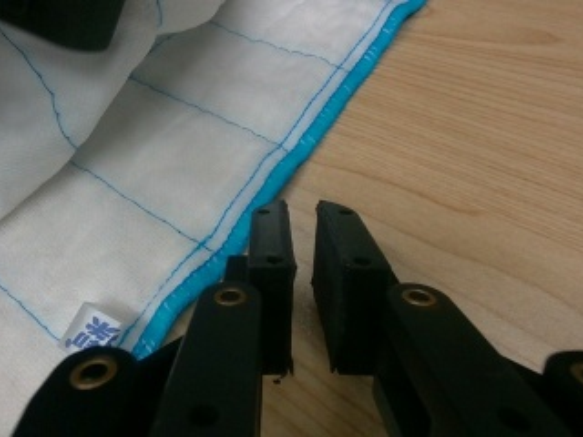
Hey, which is nearer the camera, pixel (407, 91) or pixel (8, 294)?
Pixel (8, 294)
What depth would a depth sensor at the camera report for pixel (478, 48)? No need to be exact.
167 mm
Which has the lower depth value, pixel (276, 192) or pixel (299, 62)?
Pixel (276, 192)
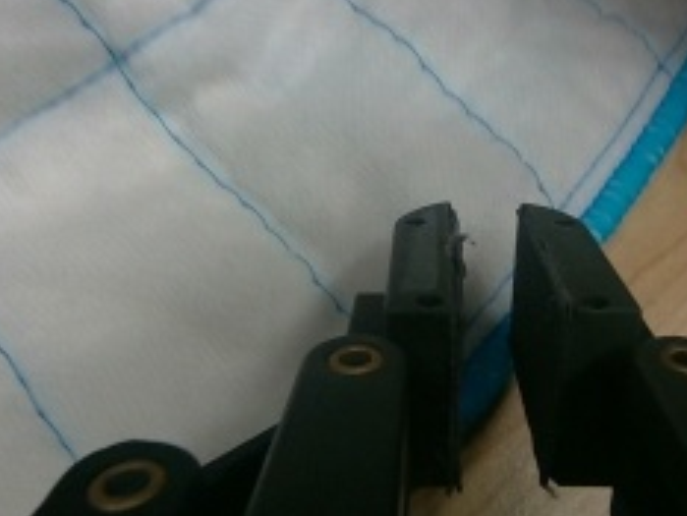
Hey, which is nearer the camera, pixel (414, 355) or pixel (190, 319)?
Pixel (414, 355)
What depth would a depth sensor at the camera report for pixel (39, 473)? No need to be exact.
127 mm
Which has the lower depth value, pixel (81, 66) or pixel (420, 446)?
Pixel (420, 446)
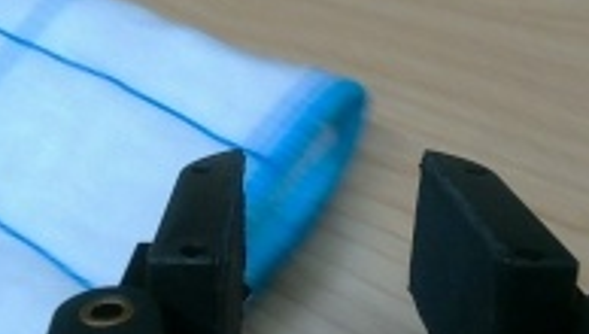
Hey, which is nearer the camera, pixel (138, 31) or pixel (241, 28)?
Pixel (138, 31)
What depth would a depth sensor at the camera report for pixel (587, 150)? No need to be exact.
184 mm
Which has the lower depth value, pixel (502, 34) or pixel (541, 314)?
Pixel (541, 314)
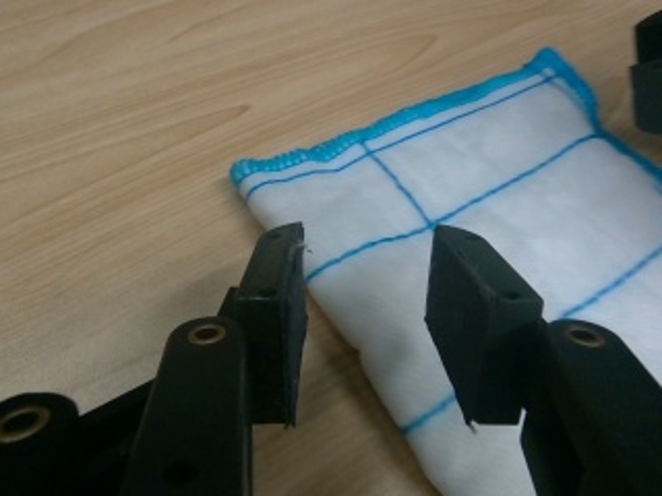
Hey, which is nearer the camera, pixel (634, 304) or pixel (15, 282)?
Pixel (15, 282)
What depth would a depth sensor at the camera report for pixel (640, 329)? No need to be exact.
142 mm
Which has the lower depth value, pixel (1, 244) or pixel (547, 104)?
Pixel (1, 244)
